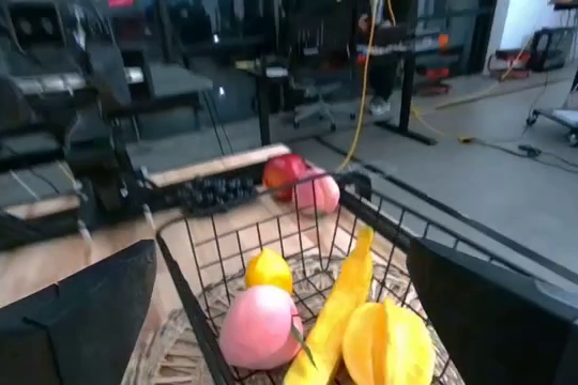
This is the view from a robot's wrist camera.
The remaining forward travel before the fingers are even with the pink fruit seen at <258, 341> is 128 millimeters.
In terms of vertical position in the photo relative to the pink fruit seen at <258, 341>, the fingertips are further up.
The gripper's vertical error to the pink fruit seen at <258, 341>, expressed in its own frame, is 160 millimeters down.
